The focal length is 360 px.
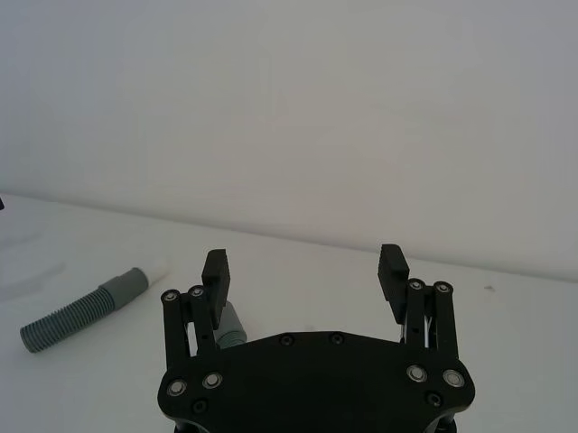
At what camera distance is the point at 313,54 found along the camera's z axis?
1.213 feet

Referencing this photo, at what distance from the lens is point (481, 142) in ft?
1.18

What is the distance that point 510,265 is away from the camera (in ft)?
1.40

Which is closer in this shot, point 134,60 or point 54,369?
point 54,369

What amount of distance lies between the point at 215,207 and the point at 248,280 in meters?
0.15

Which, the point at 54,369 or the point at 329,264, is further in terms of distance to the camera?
the point at 329,264

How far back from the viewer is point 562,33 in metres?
0.30

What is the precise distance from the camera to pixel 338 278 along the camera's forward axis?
37.2 centimetres

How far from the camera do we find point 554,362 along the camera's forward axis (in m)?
0.30

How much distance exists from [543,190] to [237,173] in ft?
1.12

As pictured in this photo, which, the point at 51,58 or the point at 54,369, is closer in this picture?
the point at 54,369

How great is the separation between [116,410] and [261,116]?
30.8cm

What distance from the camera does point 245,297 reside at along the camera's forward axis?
34.0 cm

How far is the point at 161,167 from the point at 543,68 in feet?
1.40

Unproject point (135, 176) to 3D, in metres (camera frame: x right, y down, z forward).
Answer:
(-0.210, -0.054, 0.478)

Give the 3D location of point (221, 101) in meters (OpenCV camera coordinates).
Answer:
(-0.080, -0.133, 0.409)

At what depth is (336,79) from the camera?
0.37 metres

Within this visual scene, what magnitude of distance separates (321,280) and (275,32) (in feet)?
0.86

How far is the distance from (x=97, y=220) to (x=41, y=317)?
6.13 inches

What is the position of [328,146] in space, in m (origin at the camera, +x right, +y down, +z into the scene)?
(0.042, -0.078, 0.397)

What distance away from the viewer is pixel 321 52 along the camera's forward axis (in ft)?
1.20
